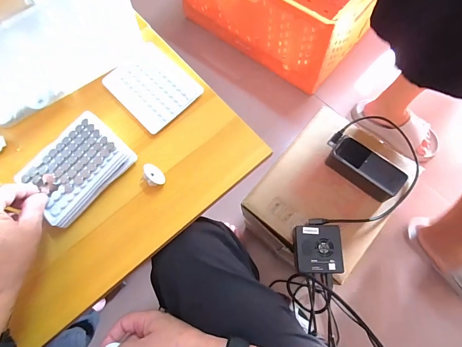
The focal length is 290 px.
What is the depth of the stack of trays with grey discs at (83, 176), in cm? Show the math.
Edge pixels: (44, 217), (123, 141)
Physical size ≈ 14.4 cm
Size in pixels = √((123 − 44)² + (217 − 141)²) = 110 px
Distance = focal length × physical size ÷ size in pixels = 290 × 14.4 ÷ 110 = 38.0 cm
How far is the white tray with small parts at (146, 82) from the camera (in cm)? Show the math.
Edge pixels: (125, 58), (179, 114)
Physical size ≈ 11.8 cm
Size in pixels = √((179 − 125)² + (114 − 58)²) = 78 px
Distance = focal length × physical size ÷ size in pixels = 290 × 11.8 ÷ 78 = 43.9 cm
